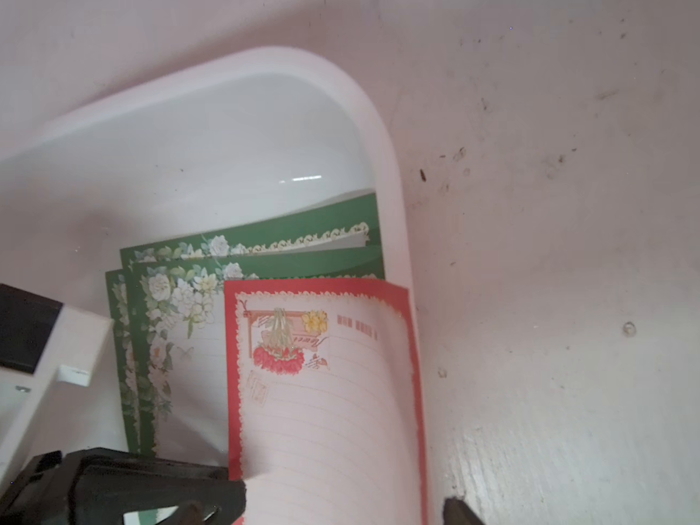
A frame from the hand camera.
Measured along the approach axis, the fingertips are short of the red sheet at [330, 411] by four inches.
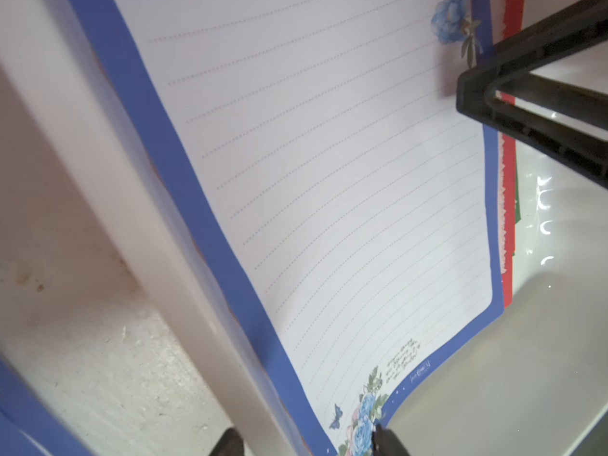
Measured along the approach axis, the fingertips are short of the blue-bordered sheet at [342, 206] by three inches.
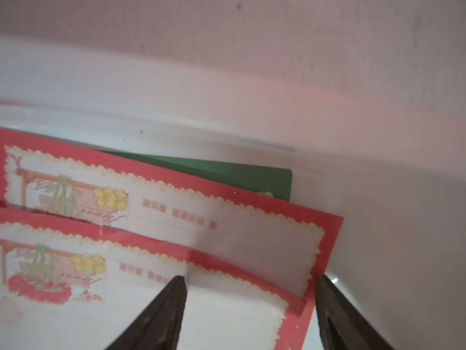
Measured along the approach axis, the fingertips are short of the green sheet at [238, 175] by one inch.
